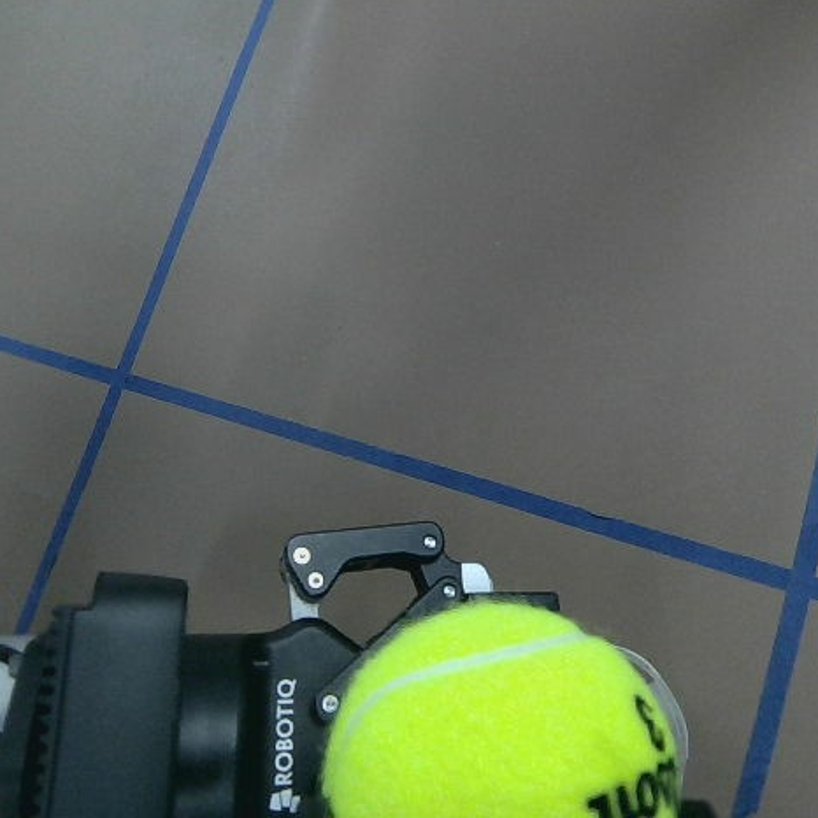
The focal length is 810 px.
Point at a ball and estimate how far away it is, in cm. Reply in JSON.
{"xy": [494, 711], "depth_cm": 12.3}
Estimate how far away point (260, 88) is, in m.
0.536
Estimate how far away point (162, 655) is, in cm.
20.1
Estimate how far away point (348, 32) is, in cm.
52.5
